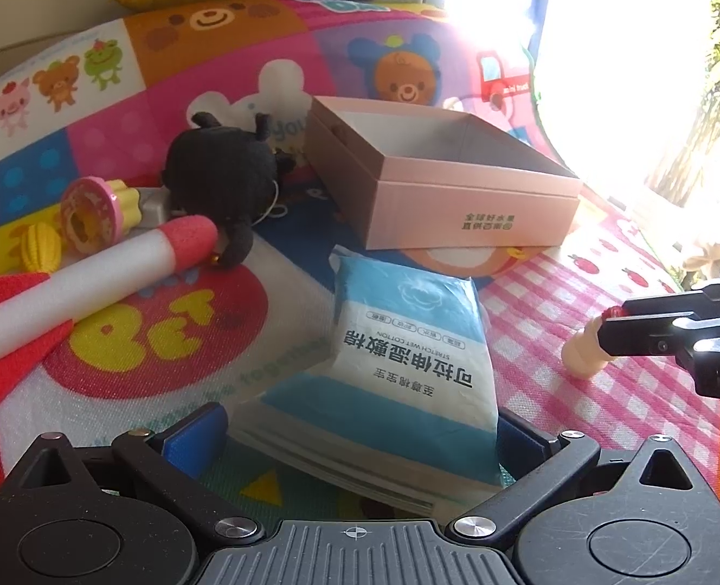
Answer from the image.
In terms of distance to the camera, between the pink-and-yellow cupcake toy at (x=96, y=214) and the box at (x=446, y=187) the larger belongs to the box.
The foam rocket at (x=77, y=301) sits 6.5 in from the camera.
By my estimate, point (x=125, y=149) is 13.5 in from the camera.
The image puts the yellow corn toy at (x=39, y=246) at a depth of 7.3 in.
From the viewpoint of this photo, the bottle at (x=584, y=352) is 7.5 in away.
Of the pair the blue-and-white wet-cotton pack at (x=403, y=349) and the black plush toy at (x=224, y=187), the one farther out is the black plush toy.
